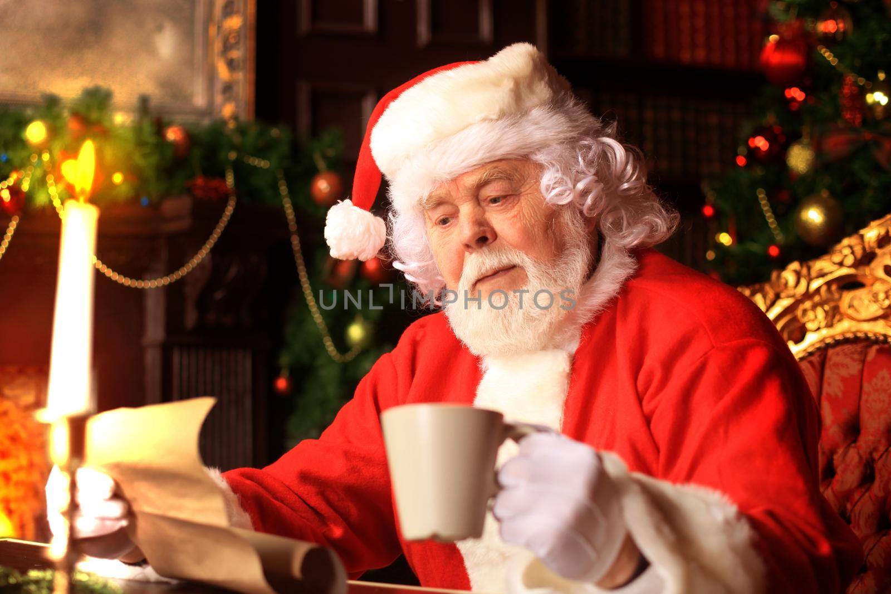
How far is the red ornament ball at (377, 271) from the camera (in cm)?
354.7
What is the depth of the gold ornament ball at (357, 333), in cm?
352.5
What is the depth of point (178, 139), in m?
3.305
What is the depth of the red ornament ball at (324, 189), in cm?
343.2
